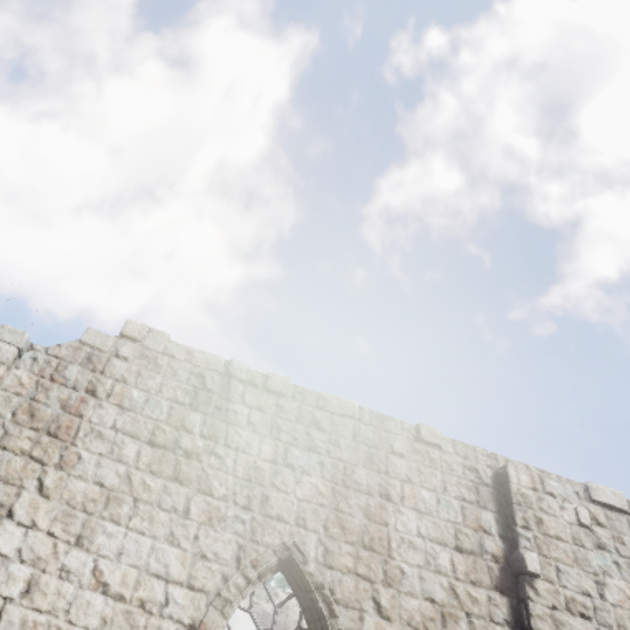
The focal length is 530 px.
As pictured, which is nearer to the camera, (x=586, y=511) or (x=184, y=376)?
(x=184, y=376)

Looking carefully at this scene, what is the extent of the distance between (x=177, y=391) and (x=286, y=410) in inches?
75.4

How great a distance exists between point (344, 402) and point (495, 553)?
316 centimetres

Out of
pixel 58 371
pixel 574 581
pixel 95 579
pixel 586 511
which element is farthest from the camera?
pixel 586 511

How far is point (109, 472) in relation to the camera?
24.7 ft

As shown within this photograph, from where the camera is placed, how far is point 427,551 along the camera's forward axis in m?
8.58

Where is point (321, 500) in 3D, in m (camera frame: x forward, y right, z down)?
(8.48, 0.02, 2.91)

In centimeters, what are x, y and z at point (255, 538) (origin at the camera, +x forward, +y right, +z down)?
(780, -93, 327)

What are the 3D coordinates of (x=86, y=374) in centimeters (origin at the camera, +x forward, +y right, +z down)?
(829, -380, 105)

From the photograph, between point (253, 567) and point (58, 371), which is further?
point (58, 371)

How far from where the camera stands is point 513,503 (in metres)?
9.43

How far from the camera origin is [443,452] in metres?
9.91

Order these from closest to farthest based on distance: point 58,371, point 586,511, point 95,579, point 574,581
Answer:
point 95,579
point 58,371
point 574,581
point 586,511

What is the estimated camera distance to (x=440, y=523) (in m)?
8.96

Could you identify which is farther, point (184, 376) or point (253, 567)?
point (184, 376)

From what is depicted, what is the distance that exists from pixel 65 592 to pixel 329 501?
13.0ft

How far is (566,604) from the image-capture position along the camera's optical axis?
28.2ft

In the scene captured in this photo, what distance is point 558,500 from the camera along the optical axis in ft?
32.1

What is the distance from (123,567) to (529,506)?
6.50 meters

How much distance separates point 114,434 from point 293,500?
9.60 ft

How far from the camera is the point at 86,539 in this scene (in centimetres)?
691

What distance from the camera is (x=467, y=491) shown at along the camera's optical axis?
31.3 feet

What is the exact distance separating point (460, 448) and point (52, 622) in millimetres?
7036
